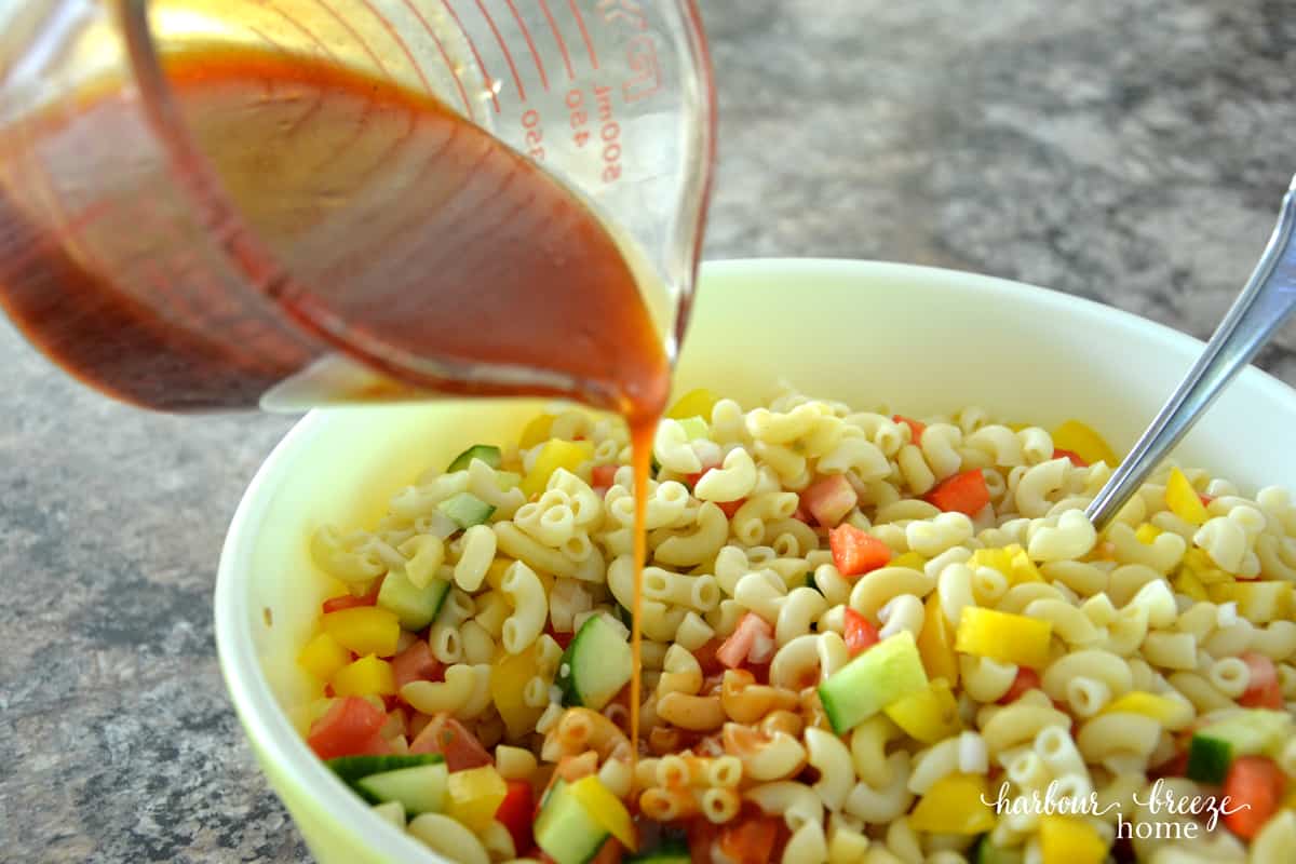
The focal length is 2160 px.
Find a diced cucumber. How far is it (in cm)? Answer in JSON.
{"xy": [378, 765], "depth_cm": 42.2}
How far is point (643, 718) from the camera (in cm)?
45.3
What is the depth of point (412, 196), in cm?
40.7
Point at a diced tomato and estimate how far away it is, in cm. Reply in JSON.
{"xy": [1251, 794], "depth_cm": 40.2}
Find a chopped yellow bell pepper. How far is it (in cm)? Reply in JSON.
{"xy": [1003, 636], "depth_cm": 42.6}
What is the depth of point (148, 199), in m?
0.341
